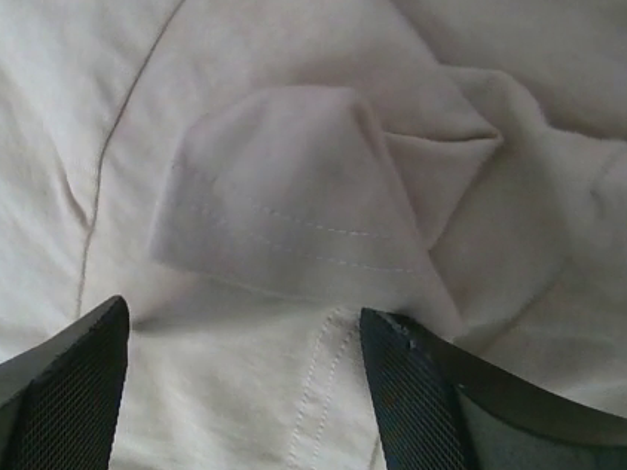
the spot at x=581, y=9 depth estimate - 0.113 m
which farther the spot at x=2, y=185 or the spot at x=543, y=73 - the spot at x=2, y=185
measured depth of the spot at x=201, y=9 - 0.131 m
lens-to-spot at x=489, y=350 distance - 0.138 m
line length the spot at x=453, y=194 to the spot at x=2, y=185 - 0.131 m
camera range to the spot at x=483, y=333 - 0.136 m
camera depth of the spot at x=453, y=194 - 0.128 m
